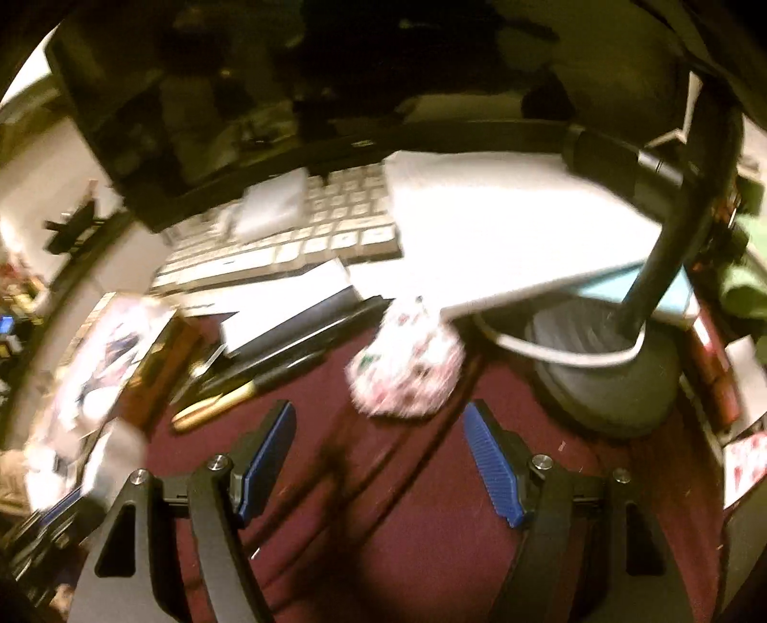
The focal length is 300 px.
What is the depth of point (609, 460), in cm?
9.9
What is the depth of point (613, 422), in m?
0.096
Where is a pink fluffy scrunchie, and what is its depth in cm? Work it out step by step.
Pixel: (408, 369)
Edges: (373, 415), (442, 319)
Size in pixels = √((442 − 373)² + (415 − 319)²) = 118 px
Actual size ≈ 5.6 cm
Distance from the camera = focal length × actual size ÷ size in pixels = 300 × 5.6 ÷ 118 = 14.2 cm
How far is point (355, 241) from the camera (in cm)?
20.6
